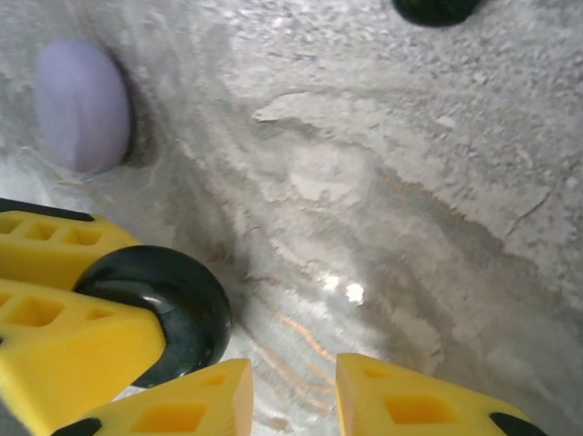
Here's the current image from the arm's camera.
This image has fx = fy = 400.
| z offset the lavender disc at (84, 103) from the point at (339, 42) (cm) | 4.7 |
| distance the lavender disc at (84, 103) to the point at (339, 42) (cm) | 9.4 |
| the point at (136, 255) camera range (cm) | 11.7 |
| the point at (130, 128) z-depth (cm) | 14.5 |
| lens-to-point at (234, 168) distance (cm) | 11.8 |
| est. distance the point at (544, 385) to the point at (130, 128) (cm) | 14.4 |
